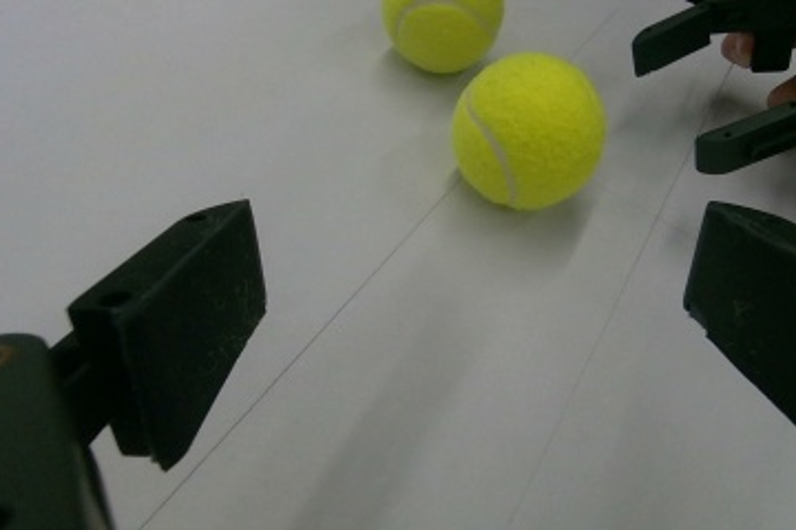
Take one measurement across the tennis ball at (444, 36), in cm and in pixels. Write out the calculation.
Actual span ≈ 5.5 cm
Edge pixels: (390, 36), (494, 36)
Span in pixels = 494 - 390 = 104 px
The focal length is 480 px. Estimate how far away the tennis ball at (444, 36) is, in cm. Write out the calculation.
Depth = focal length · actual span / span in pixels = 480 · 5.5 / 104 = 25.4 cm
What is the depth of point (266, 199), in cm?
21.0
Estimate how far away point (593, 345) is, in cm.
19.9
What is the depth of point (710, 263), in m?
0.09
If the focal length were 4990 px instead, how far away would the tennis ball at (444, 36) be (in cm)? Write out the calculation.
Depth = focal length · actual span / span in pixels = 4990 · 5.5 / 104 = 263.9 cm
